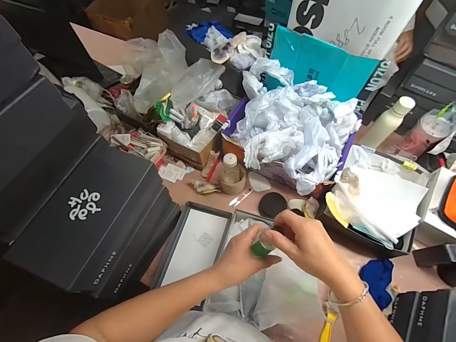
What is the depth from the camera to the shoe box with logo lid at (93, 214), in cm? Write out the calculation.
Edges: (132, 155), (44, 280)
Actual size across the view ≈ 36.7 cm
Size in pixels = √((132 - 44)² + (280 - 155)²) = 153 px
Focal length ≈ 220 px
Depth = focal length × actual size / size in pixels = 220 × 36.7 / 153 = 52.8 cm
